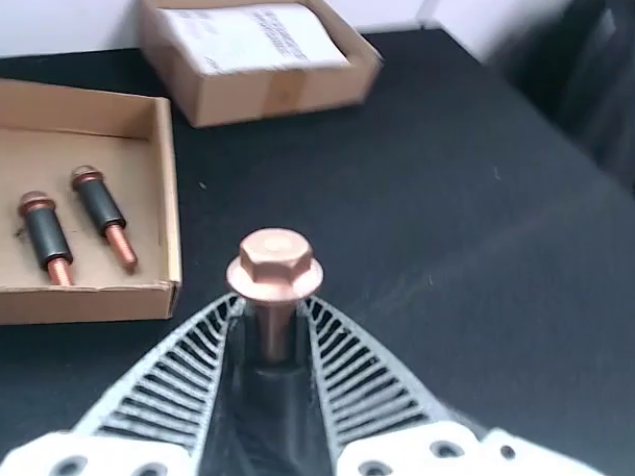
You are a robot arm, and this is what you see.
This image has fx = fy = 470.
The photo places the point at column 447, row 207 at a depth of 38.9 cm.
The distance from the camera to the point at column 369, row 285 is 32.3 cm.
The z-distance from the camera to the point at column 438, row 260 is 35.3 cm.
